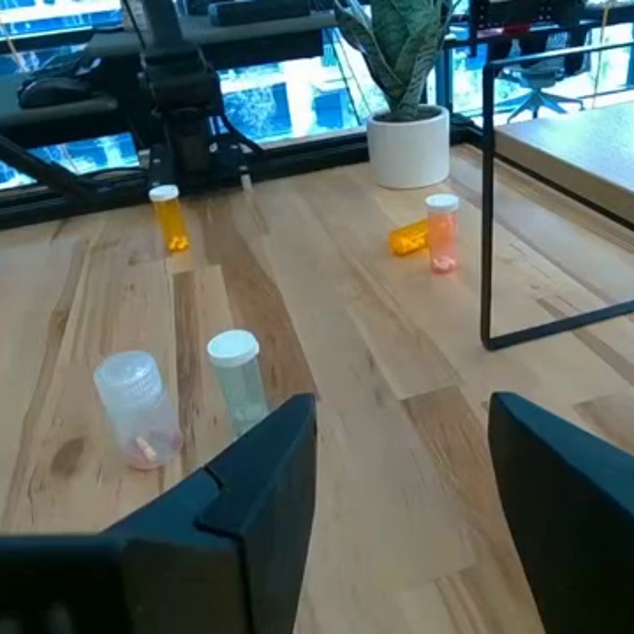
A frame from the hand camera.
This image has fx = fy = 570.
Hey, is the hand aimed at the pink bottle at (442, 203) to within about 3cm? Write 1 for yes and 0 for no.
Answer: 0
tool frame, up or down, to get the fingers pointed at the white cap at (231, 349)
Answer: Move the gripper down.
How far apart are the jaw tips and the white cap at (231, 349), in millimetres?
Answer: 219mm, roughly.
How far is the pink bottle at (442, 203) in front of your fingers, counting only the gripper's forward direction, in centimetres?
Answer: 36.4cm.
